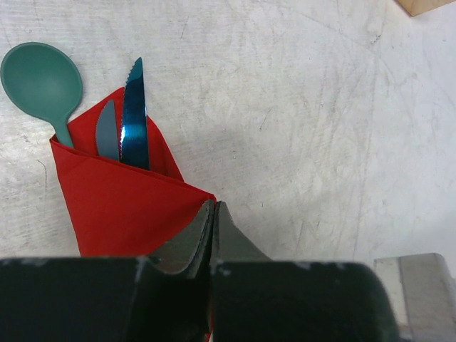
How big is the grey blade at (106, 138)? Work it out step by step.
True size ~ 3.5 cm
Opposite edges: (104, 107), (108, 157)
Apparent size = sqrt((108 - 104)**2 + (157 - 107)**2) = 50 px
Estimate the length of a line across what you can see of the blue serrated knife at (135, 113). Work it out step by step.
True size ~ 1.7 cm
Opposite edges: (122, 114), (146, 113)
Apparent size = sqrt((146 - 122)**2 + (114 - 113)**2) = 24 px
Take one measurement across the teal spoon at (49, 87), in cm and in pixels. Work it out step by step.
True size ~ 4.2 cm
Opposite edges: (28, 113), (72, 61)
Apparent size = sqrt((72 - 28)**2 + (113 - 61)**2) = 68 px
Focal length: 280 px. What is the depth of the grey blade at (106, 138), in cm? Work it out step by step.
Depth = focal length * true size / apparent size = 280 * 3.5 / 50 = 19.6 cm
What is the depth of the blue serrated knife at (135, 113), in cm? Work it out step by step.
Depth = focal length * true size / apparent size = 280 * 1.7 / 24 = 19.8 cm
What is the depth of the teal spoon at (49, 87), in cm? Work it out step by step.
Depth = focal length * true size / apparent size = 280 * 4.2 / 68 = 17.3 cm
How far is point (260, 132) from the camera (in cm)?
25.1
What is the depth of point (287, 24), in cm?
25.6
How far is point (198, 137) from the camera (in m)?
0.226
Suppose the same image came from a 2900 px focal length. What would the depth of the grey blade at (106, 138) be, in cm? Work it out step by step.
Depth = focal length * true size / apparent size = 2900 * 3.5 / 50 = 203.0 cm
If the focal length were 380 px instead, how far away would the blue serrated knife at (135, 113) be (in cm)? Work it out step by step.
Depth = focal length * true size / apparent size = 380 * 1.7 / 24 = 26.9 cm
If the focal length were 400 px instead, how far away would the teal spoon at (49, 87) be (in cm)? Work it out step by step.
Depth = focal length * true size / apparent size = 400 * 4.2 / 68 = 24.7 cm
